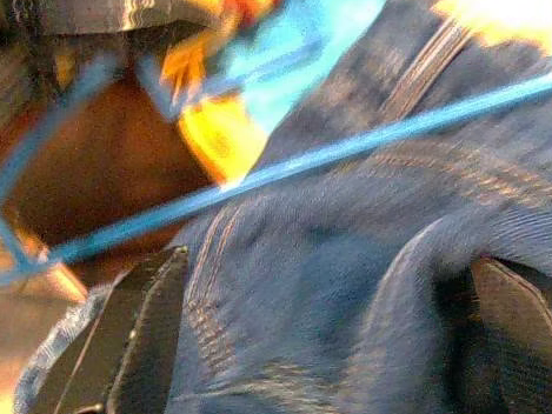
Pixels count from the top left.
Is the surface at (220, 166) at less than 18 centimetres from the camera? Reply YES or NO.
NO

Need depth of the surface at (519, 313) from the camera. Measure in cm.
It's 8.7 centimetres away.

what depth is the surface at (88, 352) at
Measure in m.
0.075 metres, roughly.

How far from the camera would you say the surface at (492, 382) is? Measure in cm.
Roughly 10.0 centimetres from the viewpoint.

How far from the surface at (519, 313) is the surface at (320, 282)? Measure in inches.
Just about 2.2 inches.

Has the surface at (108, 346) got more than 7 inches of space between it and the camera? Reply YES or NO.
NO

